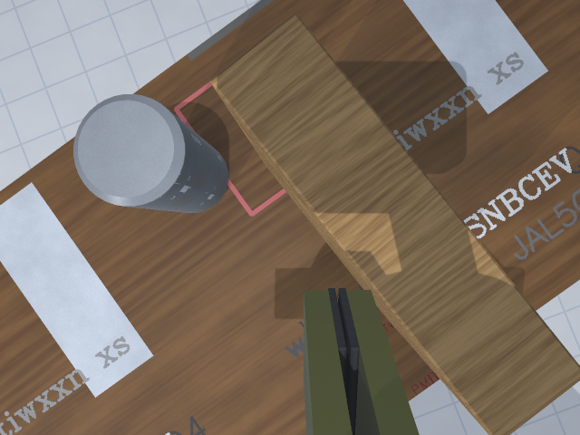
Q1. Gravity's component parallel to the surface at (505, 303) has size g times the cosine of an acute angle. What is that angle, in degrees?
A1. 90°.

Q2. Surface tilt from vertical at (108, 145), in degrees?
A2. 90°.

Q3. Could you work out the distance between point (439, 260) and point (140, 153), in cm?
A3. 14.3 centimetres.

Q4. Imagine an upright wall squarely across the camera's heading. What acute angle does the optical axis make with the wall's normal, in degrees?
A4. 88°.

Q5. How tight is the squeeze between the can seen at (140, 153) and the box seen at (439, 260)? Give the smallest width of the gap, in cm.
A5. 2.8 centimetres.

